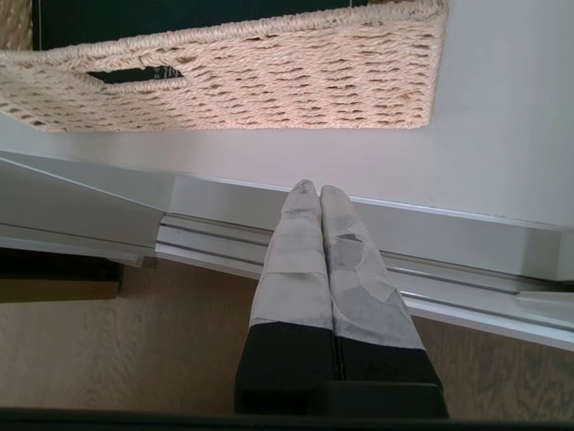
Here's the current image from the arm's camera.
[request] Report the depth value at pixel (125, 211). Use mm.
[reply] About 791 mm.
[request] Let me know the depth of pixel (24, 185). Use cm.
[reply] About 58 cm.
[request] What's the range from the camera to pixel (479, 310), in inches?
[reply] About 27 in.
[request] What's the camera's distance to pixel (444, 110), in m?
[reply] About 0.29 m.
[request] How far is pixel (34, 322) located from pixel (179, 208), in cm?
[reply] About 57 cm.
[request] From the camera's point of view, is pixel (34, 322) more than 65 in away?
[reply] No.
